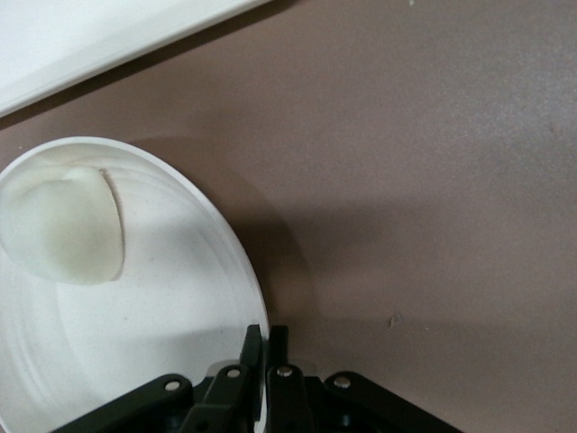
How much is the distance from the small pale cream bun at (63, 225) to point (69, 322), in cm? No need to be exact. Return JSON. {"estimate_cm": 7}
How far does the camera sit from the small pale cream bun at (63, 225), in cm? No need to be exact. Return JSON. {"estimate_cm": 18}
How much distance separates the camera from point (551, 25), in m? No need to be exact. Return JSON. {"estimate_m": 0.12}
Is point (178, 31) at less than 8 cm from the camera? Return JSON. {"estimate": false}
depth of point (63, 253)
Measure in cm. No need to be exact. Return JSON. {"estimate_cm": 18}
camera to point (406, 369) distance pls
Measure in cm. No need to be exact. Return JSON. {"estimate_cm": 15}
